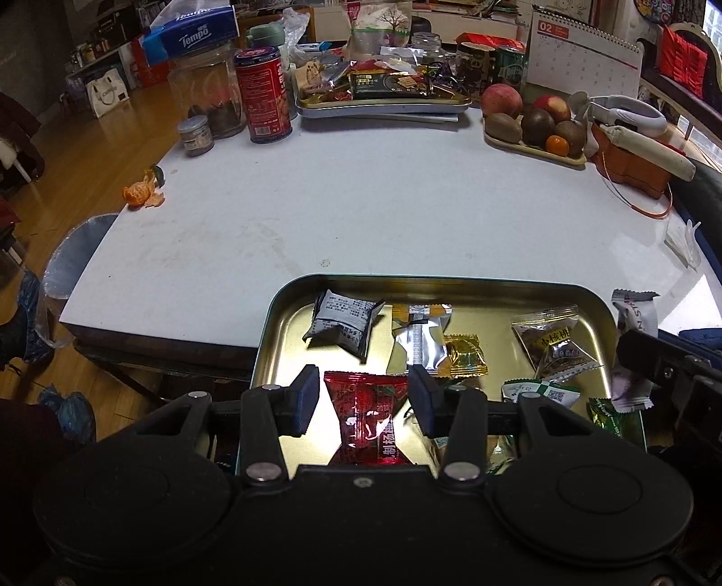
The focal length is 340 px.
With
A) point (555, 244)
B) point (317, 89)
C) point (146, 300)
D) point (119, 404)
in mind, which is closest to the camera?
point (146, 300)

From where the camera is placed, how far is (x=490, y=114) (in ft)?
1.64

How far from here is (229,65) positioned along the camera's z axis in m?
0.44

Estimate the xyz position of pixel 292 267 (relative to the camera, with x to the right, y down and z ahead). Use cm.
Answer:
(-7.4, -2.6, 34.0)

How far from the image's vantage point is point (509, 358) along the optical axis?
0.27 m

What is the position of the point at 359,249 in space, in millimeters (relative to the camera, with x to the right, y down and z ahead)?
(-5, -45, 351)

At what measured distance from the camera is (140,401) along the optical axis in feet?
1.76

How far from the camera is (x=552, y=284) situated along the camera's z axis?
0.27m

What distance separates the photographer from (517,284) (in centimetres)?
27.6

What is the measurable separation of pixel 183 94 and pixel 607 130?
73.2 centimetres

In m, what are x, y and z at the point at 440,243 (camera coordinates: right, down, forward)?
(0.082, -0.054, 0.353)

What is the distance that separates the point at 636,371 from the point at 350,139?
49.5 cm

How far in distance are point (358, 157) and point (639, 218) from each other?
1.483 feet

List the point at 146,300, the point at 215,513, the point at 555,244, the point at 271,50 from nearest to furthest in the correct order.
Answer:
the point at 215,513 → the point at 146,300 → the point at 555,244 → the point at 271,50

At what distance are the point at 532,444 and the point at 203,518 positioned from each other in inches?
2.79

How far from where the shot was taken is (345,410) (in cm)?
21.8

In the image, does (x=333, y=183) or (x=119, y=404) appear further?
(x=119, y=404)

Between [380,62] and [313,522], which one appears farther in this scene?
[380,62]

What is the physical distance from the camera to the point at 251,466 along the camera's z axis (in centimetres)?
6.1

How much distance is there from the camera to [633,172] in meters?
0.42

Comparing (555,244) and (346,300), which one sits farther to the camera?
(555,244)

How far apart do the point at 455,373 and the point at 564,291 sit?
13.6 centimetres

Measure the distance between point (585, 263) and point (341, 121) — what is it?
45.2 centimetres
